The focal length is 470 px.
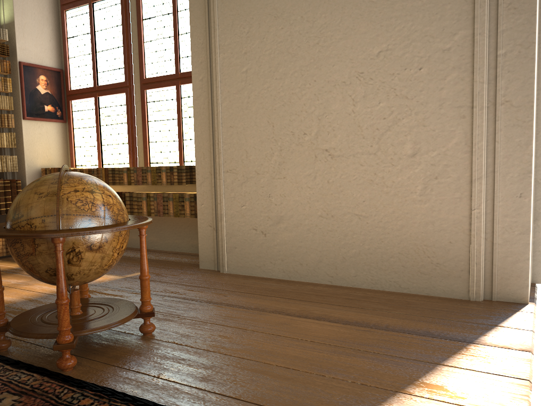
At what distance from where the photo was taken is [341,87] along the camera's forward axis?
17.2ft

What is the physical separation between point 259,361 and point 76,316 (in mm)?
1532

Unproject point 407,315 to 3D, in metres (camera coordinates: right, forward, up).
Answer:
(1.25, 4.28, -1.03)

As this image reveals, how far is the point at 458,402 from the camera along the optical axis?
271 centimetres

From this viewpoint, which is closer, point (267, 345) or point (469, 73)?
point (267, 345)

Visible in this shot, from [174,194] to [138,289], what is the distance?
6.37 feet

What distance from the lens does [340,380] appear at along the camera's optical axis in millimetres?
3022

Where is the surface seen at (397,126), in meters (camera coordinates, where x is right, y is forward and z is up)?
(1.33, 4.96, 0.80)

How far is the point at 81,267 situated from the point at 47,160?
6.09m

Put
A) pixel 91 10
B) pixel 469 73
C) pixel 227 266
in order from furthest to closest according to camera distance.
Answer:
pixel 91 10 > pixel 227 266 > pixel 469 73

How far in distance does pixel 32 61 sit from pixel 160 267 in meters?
4.70

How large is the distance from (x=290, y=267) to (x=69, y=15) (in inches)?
258

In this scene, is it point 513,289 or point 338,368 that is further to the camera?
point 513,289

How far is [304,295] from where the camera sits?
504 cm

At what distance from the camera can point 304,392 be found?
9.42 ft

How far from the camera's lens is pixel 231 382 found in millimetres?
3022

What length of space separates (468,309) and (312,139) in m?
2.44

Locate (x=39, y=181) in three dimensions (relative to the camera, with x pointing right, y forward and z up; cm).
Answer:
(-172, 352, 16)

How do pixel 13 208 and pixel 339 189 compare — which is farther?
pixel 339 189

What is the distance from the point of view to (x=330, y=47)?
5.26 meters

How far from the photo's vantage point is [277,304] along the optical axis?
473 centimetres

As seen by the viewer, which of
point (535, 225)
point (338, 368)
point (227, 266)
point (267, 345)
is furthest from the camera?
point (227, 266)

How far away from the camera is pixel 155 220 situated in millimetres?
8138
